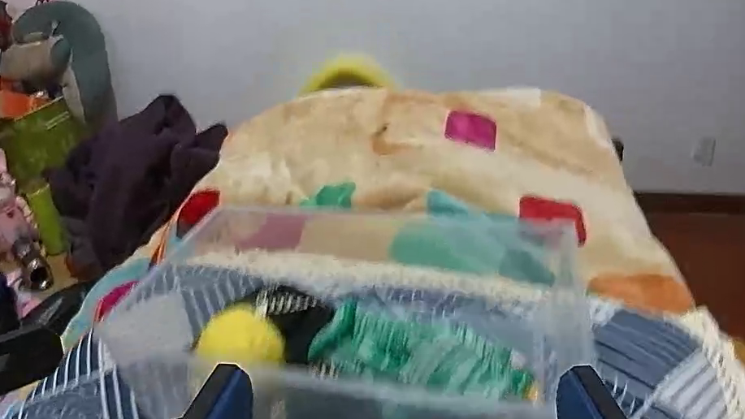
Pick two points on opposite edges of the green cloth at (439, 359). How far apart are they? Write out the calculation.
Real size ≈ 11.7 cm
Endpoints: (319, 331), (534, 382)
Size in pixels = √((534 − 319)² + (382 − 331)²) = 221 px
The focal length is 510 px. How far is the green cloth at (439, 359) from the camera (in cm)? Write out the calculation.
Distance from the camera = focal length × real size ÷ size in pixels = 510 × 11.7 ÷ 221 = 27.0 cm
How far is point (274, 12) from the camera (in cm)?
146.1
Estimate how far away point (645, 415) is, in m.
0.26
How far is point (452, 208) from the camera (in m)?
0.59
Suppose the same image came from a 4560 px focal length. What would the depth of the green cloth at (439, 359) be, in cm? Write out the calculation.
Distance from the camera = focal length × real size ÷ size in pixels = 4560 × 11.7 ÷ 221 = 241.4 cm
